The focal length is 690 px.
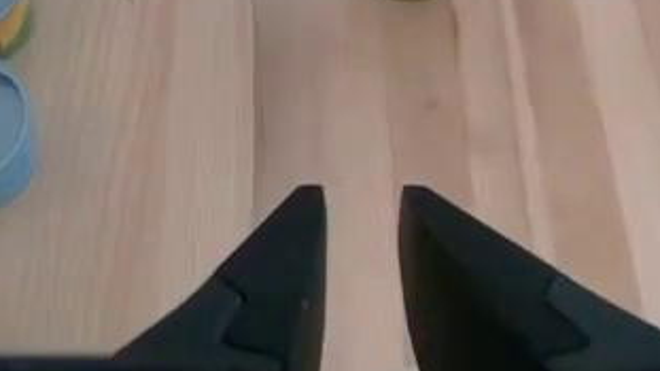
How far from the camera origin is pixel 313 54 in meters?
0.411

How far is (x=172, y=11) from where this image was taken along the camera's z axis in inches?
13.75

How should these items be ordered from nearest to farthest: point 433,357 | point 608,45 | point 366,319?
point 433,357 → point 366,319 → point 608,45

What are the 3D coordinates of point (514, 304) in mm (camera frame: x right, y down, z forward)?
(19, 12, 72)

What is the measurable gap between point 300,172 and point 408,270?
280 mm

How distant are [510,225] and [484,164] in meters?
0.039

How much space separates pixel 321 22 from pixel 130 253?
194 mm

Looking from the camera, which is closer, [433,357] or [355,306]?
[433,357]

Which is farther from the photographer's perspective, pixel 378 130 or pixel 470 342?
pixel 378 130

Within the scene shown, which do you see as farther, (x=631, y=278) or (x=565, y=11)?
(x=565, y=11)

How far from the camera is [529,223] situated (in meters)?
0.403

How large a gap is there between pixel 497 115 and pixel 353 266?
0.444 ft

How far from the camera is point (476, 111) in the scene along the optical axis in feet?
1.384

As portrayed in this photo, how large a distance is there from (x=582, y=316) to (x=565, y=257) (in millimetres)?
350

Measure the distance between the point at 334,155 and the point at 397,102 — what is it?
0.055 meters

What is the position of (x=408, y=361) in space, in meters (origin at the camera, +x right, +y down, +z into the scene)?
(0.039, 0.088, 0.360)

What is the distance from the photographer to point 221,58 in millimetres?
346

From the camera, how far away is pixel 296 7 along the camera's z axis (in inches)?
16.56

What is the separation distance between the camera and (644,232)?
0.417 m

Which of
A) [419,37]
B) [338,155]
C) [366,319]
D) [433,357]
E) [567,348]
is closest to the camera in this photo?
[567,348]

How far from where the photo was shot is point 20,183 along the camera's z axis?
0.296m

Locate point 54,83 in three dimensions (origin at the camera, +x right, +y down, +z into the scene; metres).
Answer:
(-0.133, -0.049, 0.323)

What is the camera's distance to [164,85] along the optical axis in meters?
0.334
